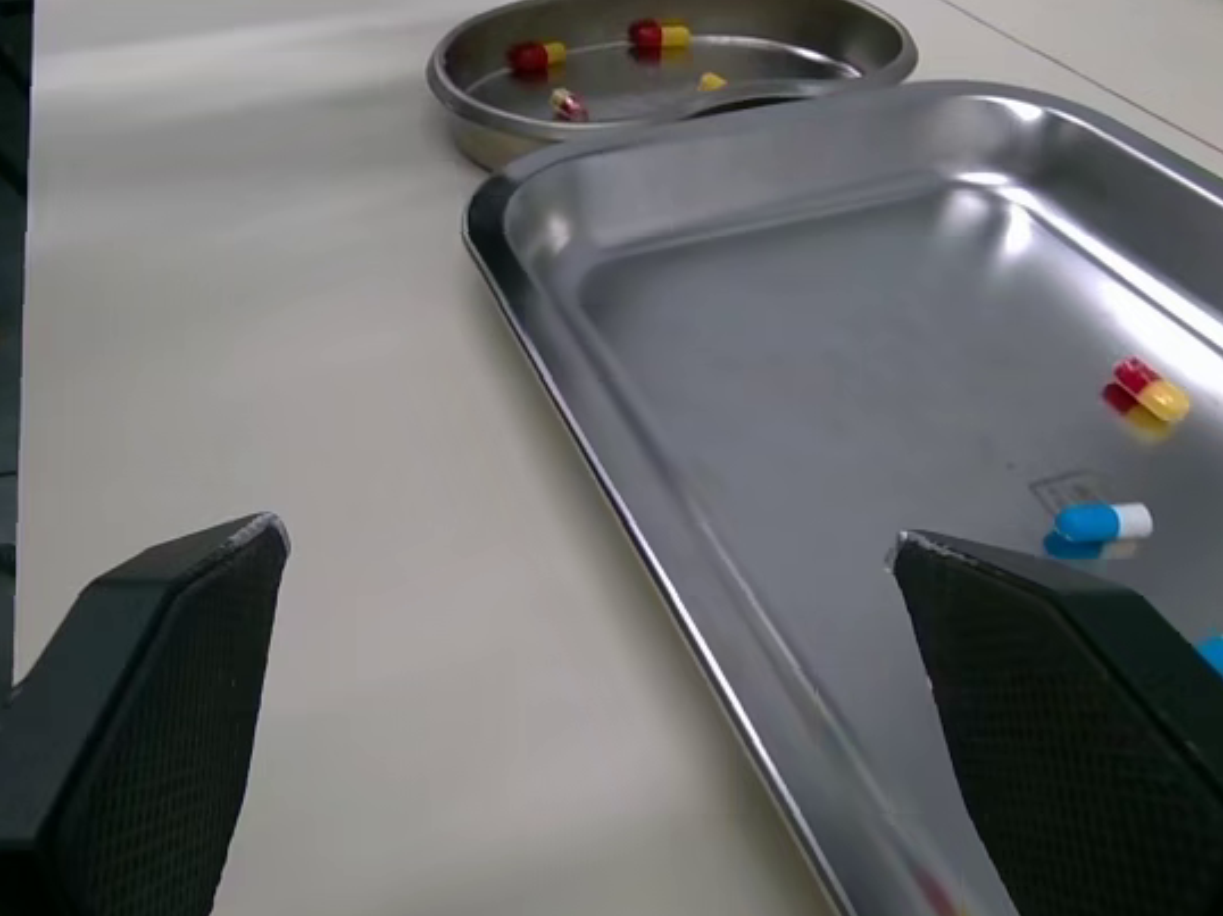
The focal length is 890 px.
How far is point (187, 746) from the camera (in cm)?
7.1
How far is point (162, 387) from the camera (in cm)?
23.4
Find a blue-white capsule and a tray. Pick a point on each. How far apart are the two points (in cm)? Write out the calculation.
Blue-white capsule: pixel (1094, 521), depth: about 19.1 cm
Tray: pixel (785, 42), depth: about 36.9 cm
Gap across the image: about 19.5 cm
Depth gap = 36.9 - 19.1 = 17.8 cm
Distance = sqrt(gap across the image^2 + depth gap^2) = sqrt(19.5^2 + 17.8^2) = 26.4 cm
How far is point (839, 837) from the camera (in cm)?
12.9
